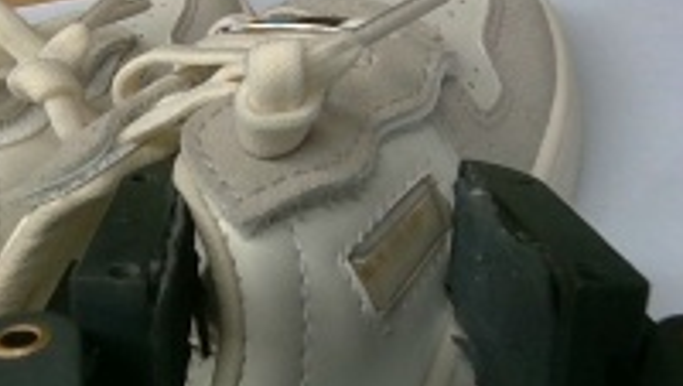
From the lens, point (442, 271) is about 0.10 m away.
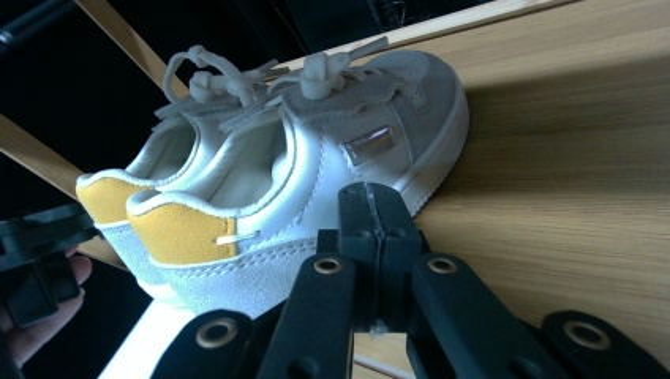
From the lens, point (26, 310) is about 0.16 m away.
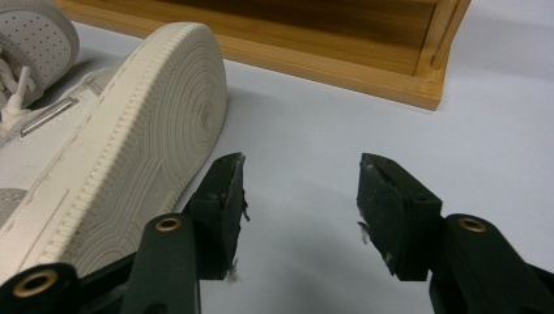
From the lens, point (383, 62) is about 0.22 m away.
